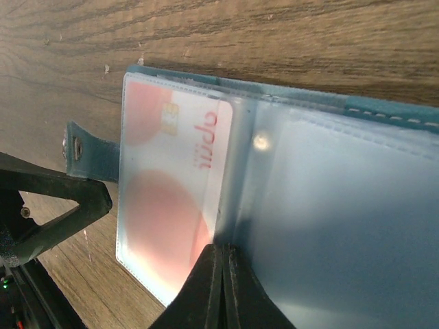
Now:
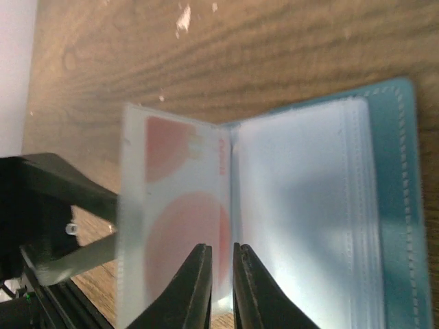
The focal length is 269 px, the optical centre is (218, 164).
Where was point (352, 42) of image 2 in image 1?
out of view
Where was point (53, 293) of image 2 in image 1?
[33, 279]
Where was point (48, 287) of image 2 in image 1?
[25, 269]
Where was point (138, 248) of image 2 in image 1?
moved
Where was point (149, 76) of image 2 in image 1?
[117, 19]
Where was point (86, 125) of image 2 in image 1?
[38, 86]
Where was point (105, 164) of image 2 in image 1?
hidden
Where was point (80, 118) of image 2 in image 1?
[30, 74]
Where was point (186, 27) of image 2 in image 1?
out of view
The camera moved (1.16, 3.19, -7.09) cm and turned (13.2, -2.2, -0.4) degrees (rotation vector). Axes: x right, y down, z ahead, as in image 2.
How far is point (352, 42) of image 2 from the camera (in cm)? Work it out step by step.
Same point in image 1: out of view, so can't triangulate
Estimated depth ~ 11.3 cm
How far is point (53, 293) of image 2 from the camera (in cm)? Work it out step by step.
Same point in image 1: (33, 279)
Lens distortion: small
Corrected for the turn = (33, 279) rotated by (-13.2, 2.2, 0.4) degrees = (23, 356)
Disparity in y = 356 - 293 = 63 px
Pixels from centre = 356 - 164 = 192 px
Depth = (focal length * move down - pixels from centre * move ahead) / disparity = (269 * 3.19 - 192 * (-7.09)) / 63 = (858.11 - (-1361.28)) / 63 = 2219.39 / 63 = 35.2 cm
